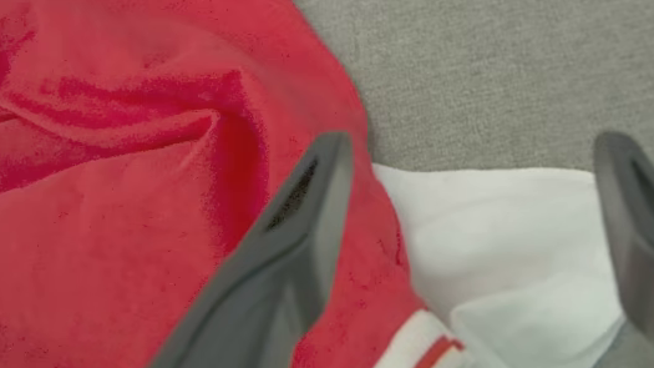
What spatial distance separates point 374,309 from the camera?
0.540ft

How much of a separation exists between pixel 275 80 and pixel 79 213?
0.076 meters

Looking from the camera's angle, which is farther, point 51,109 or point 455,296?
point 51,109

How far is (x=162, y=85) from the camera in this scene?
0.746 feet

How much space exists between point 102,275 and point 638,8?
207 mm

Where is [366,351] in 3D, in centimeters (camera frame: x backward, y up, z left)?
(-16.2, -4.2, -1.1)

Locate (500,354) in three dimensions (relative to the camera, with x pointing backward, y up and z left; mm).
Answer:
(-167, -47, -48)

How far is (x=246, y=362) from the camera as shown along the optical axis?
75 millimetres

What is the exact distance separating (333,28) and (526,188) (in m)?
0.112

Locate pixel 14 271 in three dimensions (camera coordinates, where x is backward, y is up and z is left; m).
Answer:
(-0.219, -0.026, 0.097)

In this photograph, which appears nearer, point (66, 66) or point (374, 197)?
point (374, 197)

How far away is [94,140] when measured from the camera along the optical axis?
0.239 m

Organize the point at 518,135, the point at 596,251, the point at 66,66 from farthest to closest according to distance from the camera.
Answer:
the point at 66,66 → the point at 518,135 → the point at 596,251

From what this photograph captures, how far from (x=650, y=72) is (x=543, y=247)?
7.8cm

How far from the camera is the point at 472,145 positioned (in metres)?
0.208

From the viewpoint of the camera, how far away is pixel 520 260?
18.0 cm

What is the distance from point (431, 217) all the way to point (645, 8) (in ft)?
0.384

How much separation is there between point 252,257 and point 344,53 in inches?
6.76

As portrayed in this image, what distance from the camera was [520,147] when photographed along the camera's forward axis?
201 millimetres

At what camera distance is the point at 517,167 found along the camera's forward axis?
0.652 feet

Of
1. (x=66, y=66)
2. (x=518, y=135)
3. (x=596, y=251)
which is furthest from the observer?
(x=66, y=66)

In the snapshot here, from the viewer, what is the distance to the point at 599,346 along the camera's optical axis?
0.169 metres
